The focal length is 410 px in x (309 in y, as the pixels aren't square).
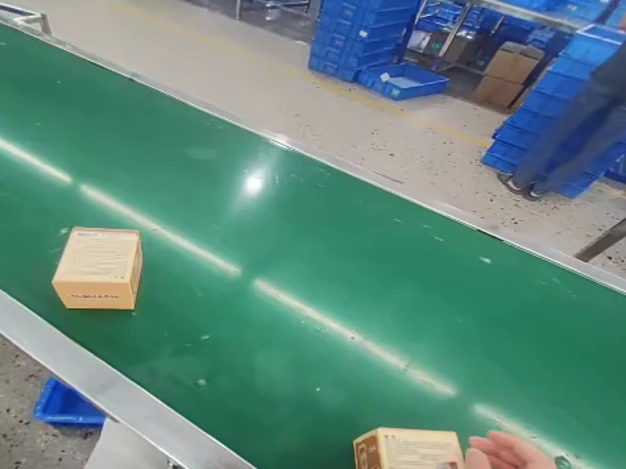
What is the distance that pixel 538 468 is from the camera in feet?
0.895

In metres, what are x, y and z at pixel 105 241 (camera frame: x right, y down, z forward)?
(-0.236, 0.011, 0.455)

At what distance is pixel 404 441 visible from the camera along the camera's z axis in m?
0.329

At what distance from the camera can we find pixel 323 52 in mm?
3044

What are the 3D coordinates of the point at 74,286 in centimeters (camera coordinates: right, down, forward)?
(-25.2, 7.2, 41.2)

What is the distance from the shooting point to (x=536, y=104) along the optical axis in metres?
2.279

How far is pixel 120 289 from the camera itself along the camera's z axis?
1.391 ft

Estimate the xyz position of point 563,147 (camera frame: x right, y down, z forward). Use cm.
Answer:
(117.4, -52.8, 214.8)

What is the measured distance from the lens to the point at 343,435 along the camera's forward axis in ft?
1.246

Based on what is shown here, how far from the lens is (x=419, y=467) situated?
0.313 metres

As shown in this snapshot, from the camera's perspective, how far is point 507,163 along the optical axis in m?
2.398

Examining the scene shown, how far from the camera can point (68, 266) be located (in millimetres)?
420
